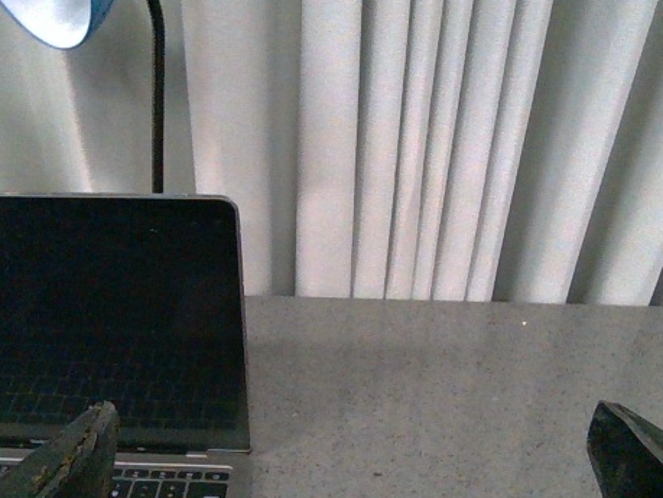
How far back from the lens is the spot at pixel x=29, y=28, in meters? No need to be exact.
0.39 meters.
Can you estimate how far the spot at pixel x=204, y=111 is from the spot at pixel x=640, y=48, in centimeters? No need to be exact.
38 centimeters.
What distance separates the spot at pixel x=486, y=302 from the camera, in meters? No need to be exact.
0.64 meters.
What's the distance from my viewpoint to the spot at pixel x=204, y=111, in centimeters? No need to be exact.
53 centimeters.
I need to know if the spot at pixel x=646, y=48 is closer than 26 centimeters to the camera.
No.
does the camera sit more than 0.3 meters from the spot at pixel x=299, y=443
Yes.
